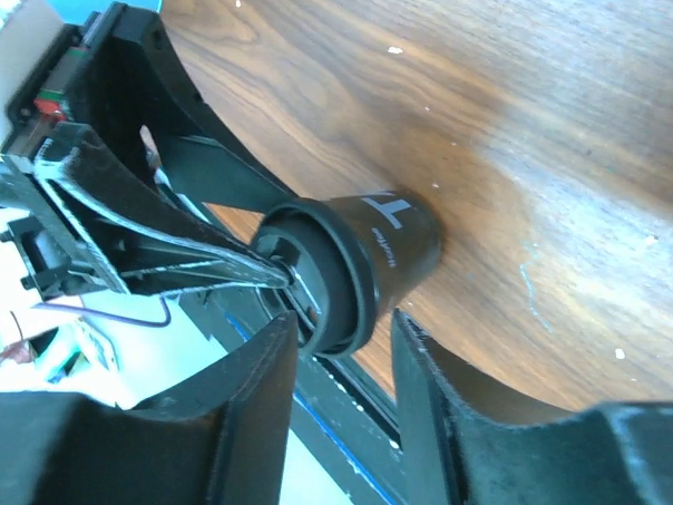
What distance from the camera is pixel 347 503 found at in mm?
438

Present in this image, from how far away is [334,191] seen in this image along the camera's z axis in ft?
1.086

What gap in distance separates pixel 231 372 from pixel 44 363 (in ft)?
4.086

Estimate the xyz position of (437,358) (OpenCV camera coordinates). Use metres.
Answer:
(0.022, 0.024, 0.097)

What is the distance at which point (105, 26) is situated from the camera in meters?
0.170

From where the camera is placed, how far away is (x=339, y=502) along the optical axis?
447mm

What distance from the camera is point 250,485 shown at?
0.238ft

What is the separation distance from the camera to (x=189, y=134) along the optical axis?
0.208 metres

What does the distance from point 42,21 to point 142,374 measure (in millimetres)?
680

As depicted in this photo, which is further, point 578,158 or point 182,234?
point 578,158

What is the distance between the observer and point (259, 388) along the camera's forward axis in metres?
0.081

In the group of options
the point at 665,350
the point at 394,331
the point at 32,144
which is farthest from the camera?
the point at 665,350

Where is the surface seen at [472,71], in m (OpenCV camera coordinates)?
(0.074, -0.098, 0.237)

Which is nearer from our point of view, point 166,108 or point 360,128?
point 166,108

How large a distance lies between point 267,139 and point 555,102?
22.2 cm

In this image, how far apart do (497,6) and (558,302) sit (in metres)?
0.160

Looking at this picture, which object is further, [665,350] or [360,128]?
[360,128]

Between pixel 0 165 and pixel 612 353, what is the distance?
0.943 feet

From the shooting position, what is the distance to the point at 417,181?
0.281m

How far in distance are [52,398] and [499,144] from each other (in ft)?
0.800

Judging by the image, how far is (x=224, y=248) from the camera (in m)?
0.201

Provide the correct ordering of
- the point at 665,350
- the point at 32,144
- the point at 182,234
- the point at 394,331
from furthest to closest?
the point at 665,350 > the point at 182,234 > the point at 32,144 > the point at 394,331

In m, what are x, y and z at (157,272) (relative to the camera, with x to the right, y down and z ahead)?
(-0.089, 0.010, 0.220)
